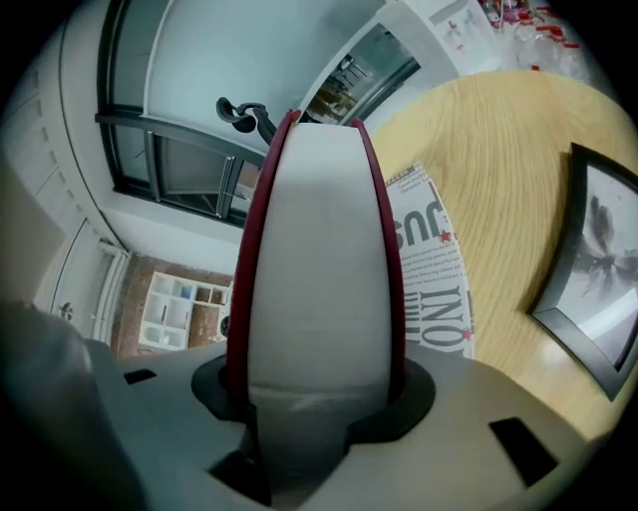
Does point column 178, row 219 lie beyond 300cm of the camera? No
